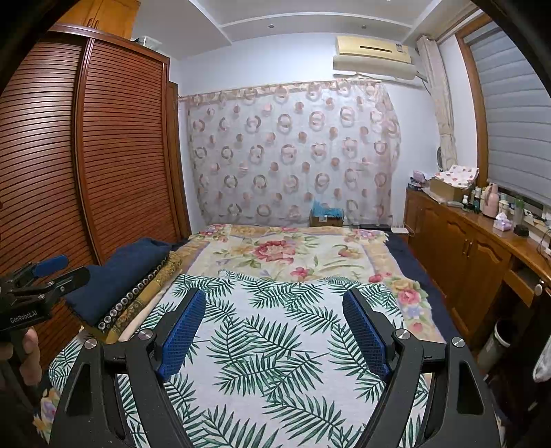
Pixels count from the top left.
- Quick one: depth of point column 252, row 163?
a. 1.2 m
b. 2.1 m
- b
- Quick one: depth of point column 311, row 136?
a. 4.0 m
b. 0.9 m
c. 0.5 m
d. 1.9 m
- d
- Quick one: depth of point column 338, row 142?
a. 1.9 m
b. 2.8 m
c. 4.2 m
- a
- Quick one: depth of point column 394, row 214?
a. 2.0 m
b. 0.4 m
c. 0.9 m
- a
